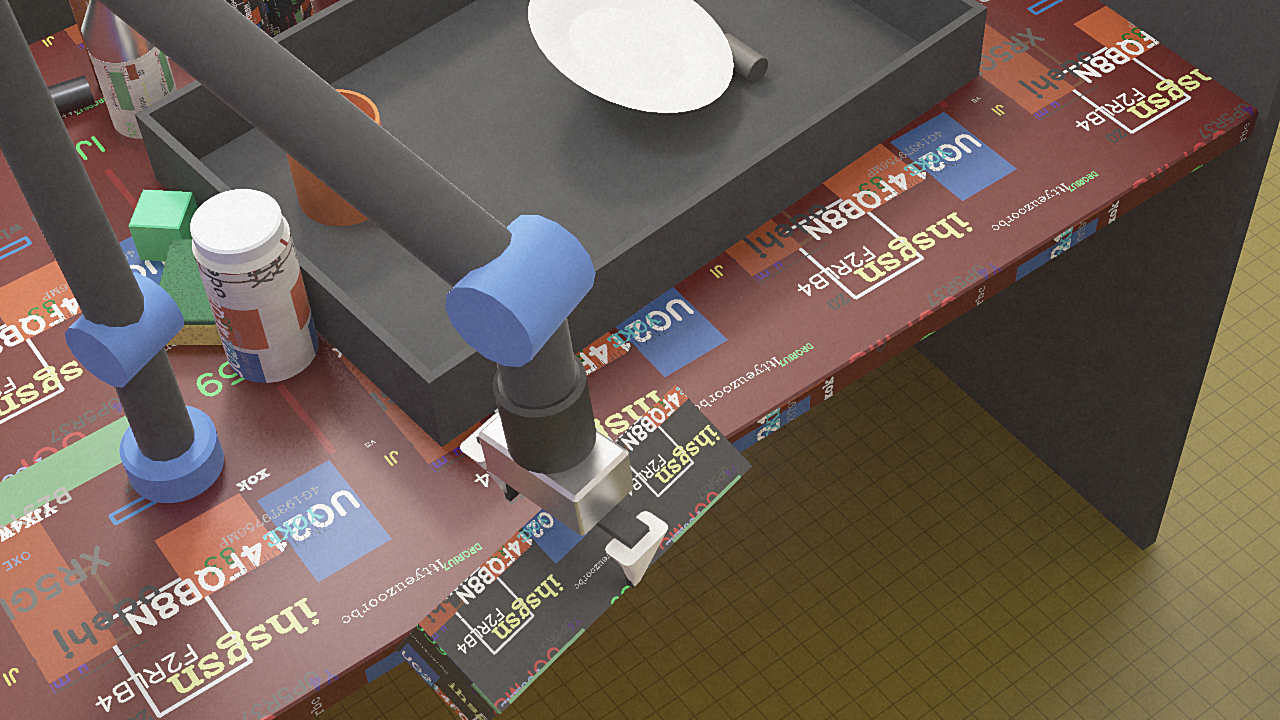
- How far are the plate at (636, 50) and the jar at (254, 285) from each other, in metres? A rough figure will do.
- around 0.4 m
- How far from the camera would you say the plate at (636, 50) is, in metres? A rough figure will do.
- around 1.6 m
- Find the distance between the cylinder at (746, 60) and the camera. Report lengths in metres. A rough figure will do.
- around 1.6 m
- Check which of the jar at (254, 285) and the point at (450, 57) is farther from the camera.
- the point at (450, 57)
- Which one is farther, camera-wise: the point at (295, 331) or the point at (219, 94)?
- the point at (295, 331)
